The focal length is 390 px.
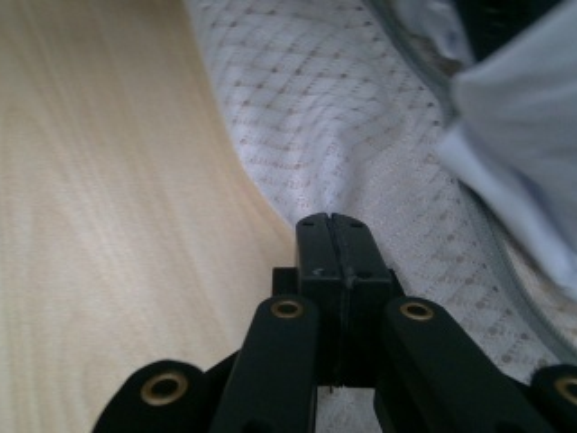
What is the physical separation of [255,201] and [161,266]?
0.113 feet

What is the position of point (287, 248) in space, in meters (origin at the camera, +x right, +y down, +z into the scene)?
(0.000, 0.009, 0.117)

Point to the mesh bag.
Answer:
(332, 116)

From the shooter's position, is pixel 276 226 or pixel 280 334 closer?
pixel 280 334

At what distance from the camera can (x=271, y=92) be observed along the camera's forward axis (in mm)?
137

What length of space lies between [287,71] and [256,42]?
15 mm

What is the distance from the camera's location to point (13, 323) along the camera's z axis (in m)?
0.113

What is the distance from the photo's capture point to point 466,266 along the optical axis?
0.100 m

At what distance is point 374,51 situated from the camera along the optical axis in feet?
0.477

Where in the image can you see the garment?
[574,154]

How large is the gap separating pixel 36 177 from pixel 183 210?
0.170 ft

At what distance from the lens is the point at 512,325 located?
0.093m

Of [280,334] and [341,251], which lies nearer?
[280,334]

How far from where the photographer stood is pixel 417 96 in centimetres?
14.1

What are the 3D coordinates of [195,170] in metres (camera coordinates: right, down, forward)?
(-0.030, -0.015, 0.128)

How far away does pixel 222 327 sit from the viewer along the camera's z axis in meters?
0.110

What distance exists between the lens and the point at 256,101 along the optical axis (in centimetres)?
13.7
